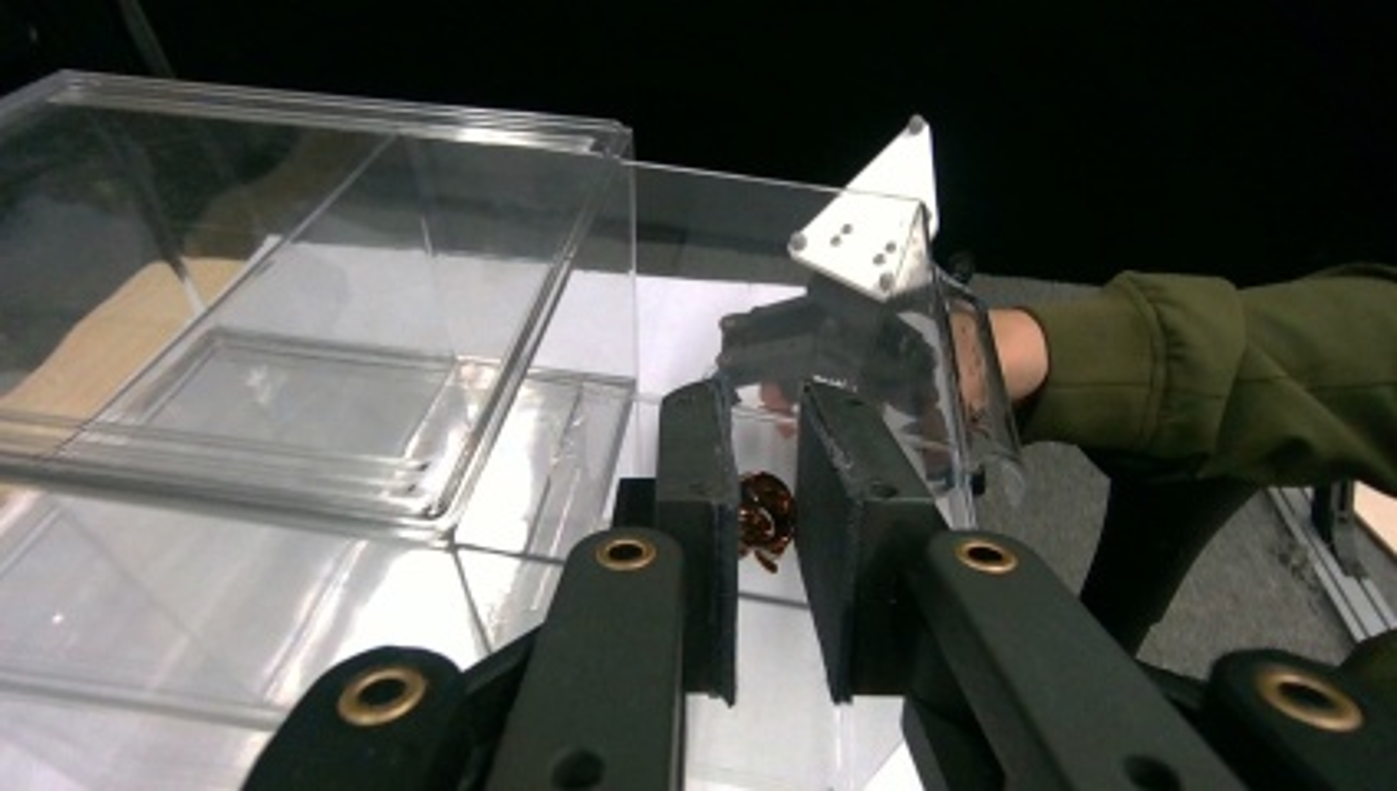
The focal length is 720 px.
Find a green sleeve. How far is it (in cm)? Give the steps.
Position in the image: (1214, 380)
Edges: (1209, 278), (1209, 476)
Size in pixels = 476 - 278 = 198 px
Real size ≈ 10.0 cm
Depth = focal length · real size / size in pixels = 720 · 10.0 / 198 = 36.4 cm
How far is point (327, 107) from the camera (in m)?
0.225
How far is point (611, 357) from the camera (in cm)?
28.5
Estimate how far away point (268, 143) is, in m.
0.223
